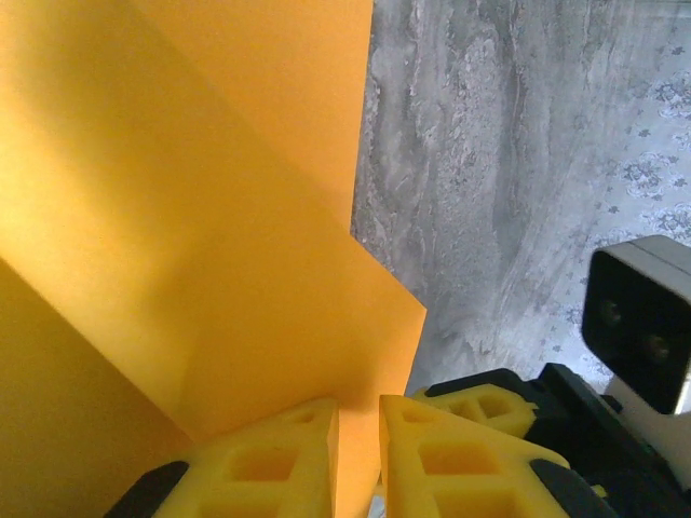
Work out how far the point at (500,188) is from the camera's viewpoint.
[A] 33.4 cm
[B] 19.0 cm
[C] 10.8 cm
B
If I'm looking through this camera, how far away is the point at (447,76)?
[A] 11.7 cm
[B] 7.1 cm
A
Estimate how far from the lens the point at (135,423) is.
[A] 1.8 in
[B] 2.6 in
B
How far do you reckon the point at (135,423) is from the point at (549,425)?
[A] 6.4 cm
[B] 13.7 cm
B
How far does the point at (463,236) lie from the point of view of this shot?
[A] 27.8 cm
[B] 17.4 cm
B
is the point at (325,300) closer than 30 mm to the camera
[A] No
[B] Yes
A
